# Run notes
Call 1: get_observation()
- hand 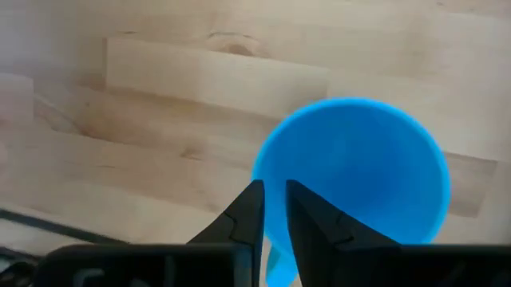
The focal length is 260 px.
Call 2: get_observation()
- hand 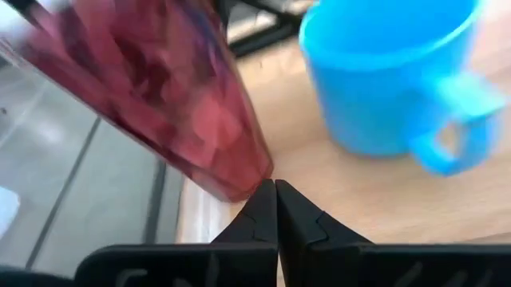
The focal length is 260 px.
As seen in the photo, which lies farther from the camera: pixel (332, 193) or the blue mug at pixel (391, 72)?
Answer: pixel (332, 193)
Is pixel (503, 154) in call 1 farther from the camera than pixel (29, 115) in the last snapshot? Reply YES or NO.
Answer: NO
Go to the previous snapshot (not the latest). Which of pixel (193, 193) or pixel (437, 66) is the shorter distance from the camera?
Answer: pixel (437, 66)
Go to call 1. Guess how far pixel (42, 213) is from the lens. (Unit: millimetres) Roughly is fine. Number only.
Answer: 273
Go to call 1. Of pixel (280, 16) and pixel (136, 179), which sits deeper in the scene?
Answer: pixel (136, 179)
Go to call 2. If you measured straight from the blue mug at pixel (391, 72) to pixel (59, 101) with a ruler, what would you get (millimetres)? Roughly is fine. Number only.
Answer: 3848
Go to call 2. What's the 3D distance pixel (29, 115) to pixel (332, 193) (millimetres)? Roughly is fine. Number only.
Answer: 4131
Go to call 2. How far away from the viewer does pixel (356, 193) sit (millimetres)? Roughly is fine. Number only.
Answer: 180
